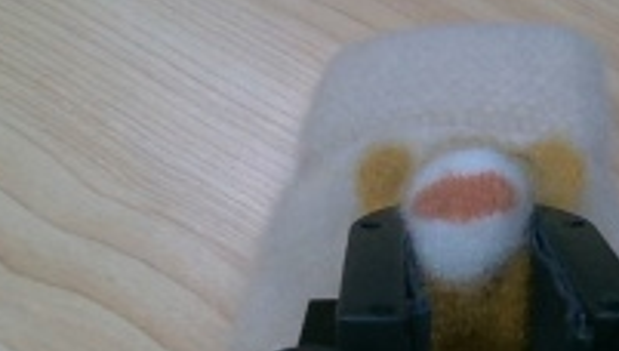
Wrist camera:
Question: quick check: the spot at pixel (395, 235) or the spot at pixel (386, 337) closer to cam?
Answer: spot at pixel (386, 337)

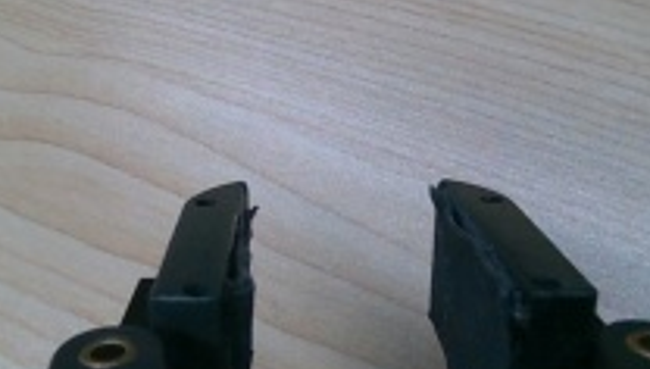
Question: quick check: the spot at pixel (460, 39) or the spot at pixel (339, 292) closer to cam?
Answer: spot at pixel (339, 292)

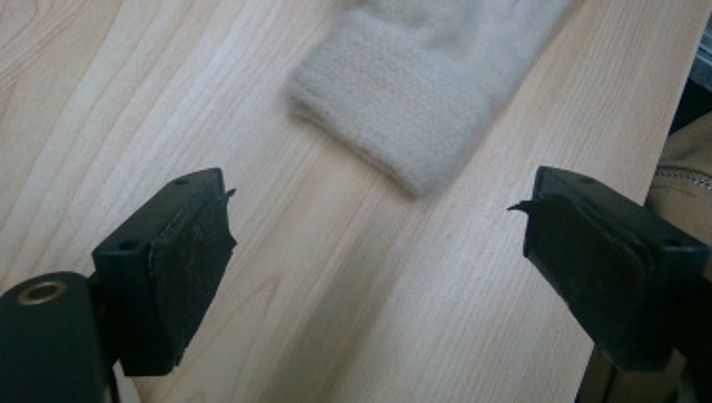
Question: quick check: the spot at pixel (140, 186) or the spot at pixel (634, 94) closer to cam?
Answer: spot at pixel (140, 186)

